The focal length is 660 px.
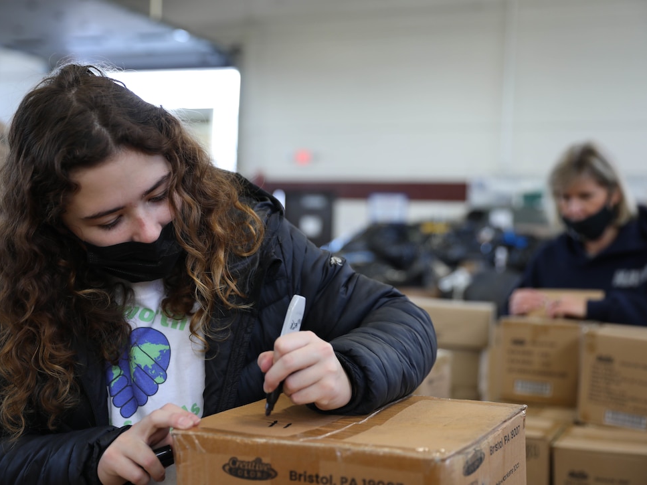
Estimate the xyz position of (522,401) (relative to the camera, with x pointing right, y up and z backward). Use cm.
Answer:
(66, -53, -222)

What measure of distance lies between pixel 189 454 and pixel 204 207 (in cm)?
50

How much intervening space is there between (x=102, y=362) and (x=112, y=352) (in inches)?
0.9

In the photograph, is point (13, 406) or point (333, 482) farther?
point (13, 406)

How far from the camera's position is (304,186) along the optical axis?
7209 millimetres

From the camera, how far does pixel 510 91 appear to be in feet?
21.0

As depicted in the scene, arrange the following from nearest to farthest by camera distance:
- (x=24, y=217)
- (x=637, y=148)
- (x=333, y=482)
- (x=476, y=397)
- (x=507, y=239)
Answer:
(x=333, y=482) < (x=24, y=217) < (x=476, y=397) < (x=507, y=239) < (x=637, y=148)

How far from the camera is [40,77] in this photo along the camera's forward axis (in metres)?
1.15

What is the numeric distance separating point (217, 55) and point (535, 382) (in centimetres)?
614

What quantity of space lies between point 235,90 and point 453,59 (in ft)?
8.06

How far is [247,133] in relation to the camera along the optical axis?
24.6 feet

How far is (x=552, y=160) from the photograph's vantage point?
20.6ft

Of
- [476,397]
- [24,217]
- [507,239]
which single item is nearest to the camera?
[24,217]

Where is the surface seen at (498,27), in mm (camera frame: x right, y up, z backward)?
(1703, 2096, -6487)

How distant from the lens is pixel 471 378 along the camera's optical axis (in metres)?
2.58

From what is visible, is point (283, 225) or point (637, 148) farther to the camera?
point (637, 148)

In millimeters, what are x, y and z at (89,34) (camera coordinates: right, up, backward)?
(-2432, 2160, -6840)

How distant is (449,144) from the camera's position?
6.68m

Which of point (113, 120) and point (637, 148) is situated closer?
point (113, 120)

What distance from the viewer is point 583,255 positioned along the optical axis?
8.81 ft

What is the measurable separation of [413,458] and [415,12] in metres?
6.73

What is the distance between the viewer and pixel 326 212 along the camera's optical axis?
6.92 m

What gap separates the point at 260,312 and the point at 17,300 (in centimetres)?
40
